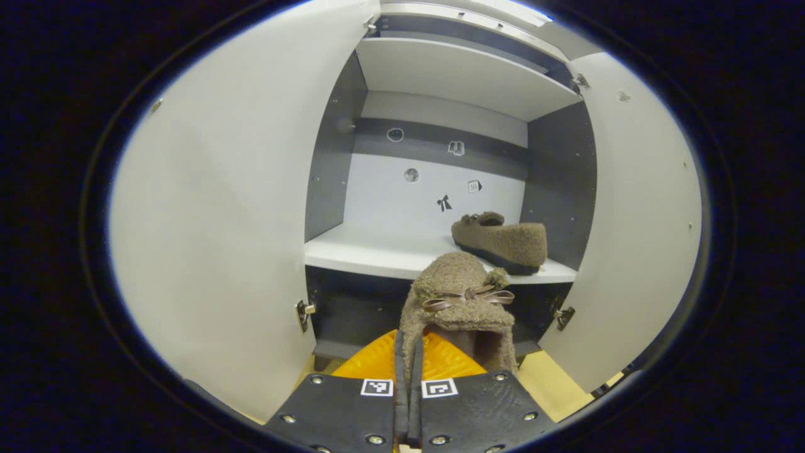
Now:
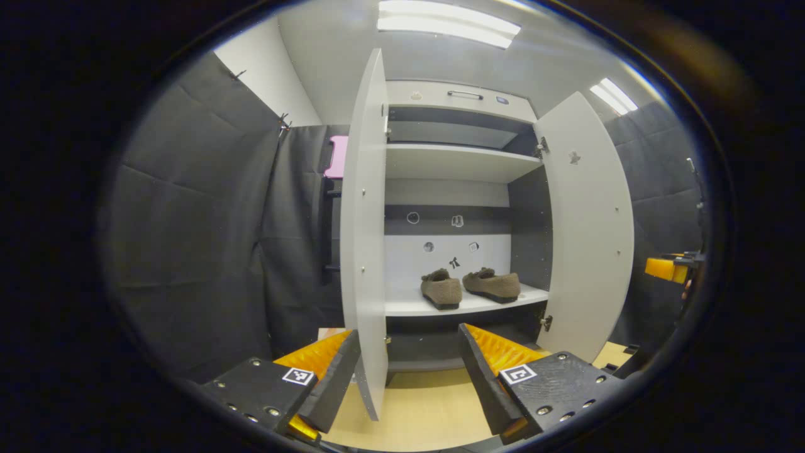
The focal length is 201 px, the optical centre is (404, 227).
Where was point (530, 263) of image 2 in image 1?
[554, 223]
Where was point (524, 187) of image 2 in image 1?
[548, 129]
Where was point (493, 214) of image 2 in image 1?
[506, 150]
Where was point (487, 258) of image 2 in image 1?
[490, 204]
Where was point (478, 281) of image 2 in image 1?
[477, 230]
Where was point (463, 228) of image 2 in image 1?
[463, 158]
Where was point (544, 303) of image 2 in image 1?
[568, 287]
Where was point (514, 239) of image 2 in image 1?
[528, 189]
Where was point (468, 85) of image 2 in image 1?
[488, 9]
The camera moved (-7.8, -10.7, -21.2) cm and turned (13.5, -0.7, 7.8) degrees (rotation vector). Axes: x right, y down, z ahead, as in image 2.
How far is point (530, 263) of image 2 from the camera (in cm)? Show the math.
Match in image 1: (554, 223)
Lens distortion: too large to triangulate
Depth by eye ≈ 62.2 cm
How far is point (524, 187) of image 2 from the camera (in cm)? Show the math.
Match in image 1: (548, 129)
Lens distortion: too large to triangulate
Depth by eye ≈ 66.2 cm
